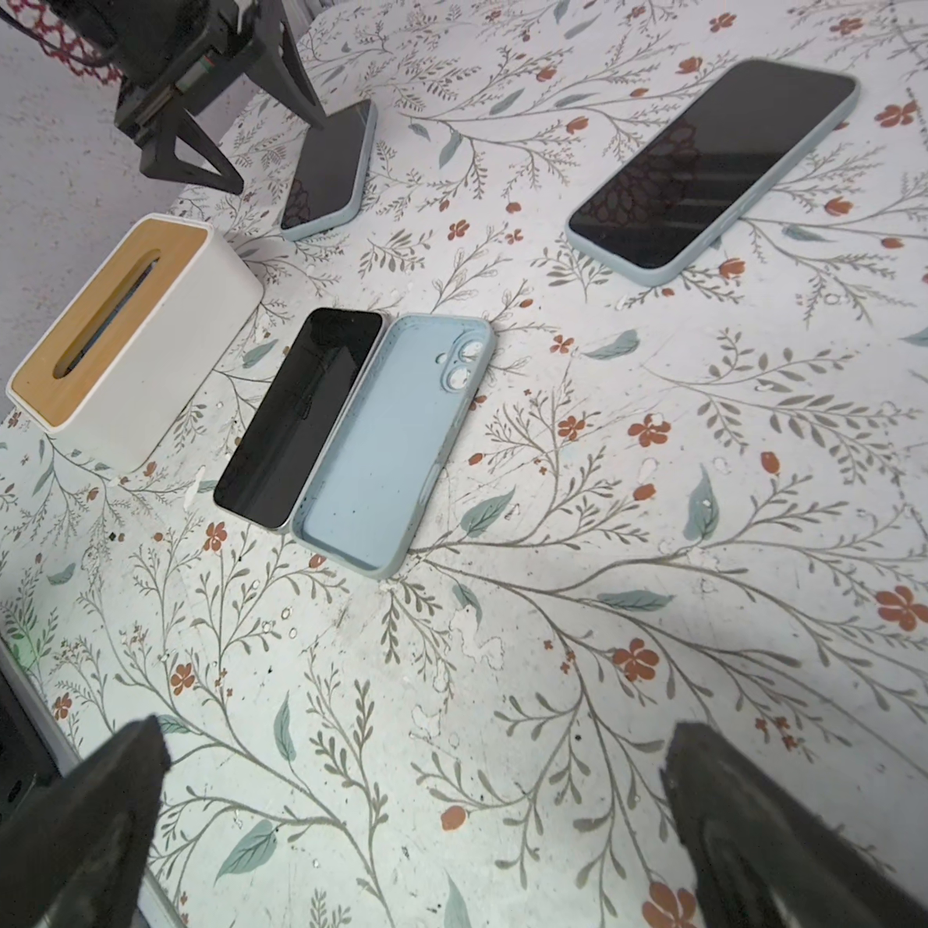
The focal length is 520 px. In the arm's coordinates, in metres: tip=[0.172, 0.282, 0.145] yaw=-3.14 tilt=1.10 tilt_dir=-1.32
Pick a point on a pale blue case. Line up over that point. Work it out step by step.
Pale blue case: pixel (365, 498)
Going straight down, the gripper lands at: (574, 792)
Offset right in the picture ≈ -0.095 m
Offset up in the picture ≈ 0.132 m
Picture right, in the arm's axes = (cos(yaw), sin(yaw)) = (cos(-3.14), sin(-3.14)) = (-1.000, -0.002)
Picture up, in the arm's axes = (-sin(yaw), cos(yaw)) = (0.002, -1.000)
Move = offset right · picture right + offset up · picture up = -0.095 · (-1.000, -0.002) + 0.132 · (0.002, -1.000) = (0.095, -0.132) m
Target = tip + move = (0.172, 0.282) + (0.095, -0.132) = (0.267, 0.150) m
Distance to move = √(0.095² + (-0.132)²) = 0.163 m
Lined up to begin with (within 0.02 m)? 0.163 ≥ 0.02, so no
